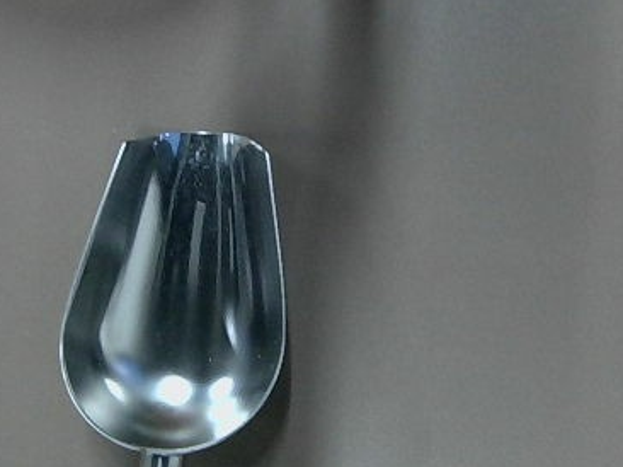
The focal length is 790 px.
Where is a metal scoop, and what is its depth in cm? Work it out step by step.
Pixel: (172, 338)
Opposite edges: (67, 385), (273, 385)
Size in the image = 273 - 67 = 206 px
Real size ≈ 8.7 cm
Distance from the camera = focal length · real size / size in the image = 790 · 8.7 / 206 = 33.4 cm
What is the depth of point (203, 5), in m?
0.384
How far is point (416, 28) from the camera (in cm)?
37.2
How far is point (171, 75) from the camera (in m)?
0.383
